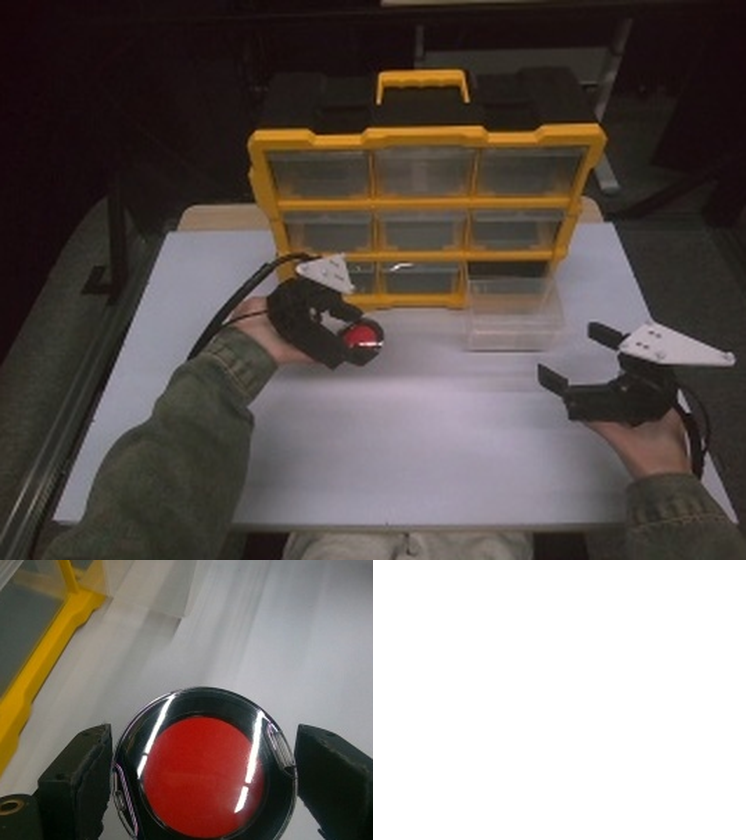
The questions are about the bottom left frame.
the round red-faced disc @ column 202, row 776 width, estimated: 1.3 inches
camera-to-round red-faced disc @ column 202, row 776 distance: 3.2 inches
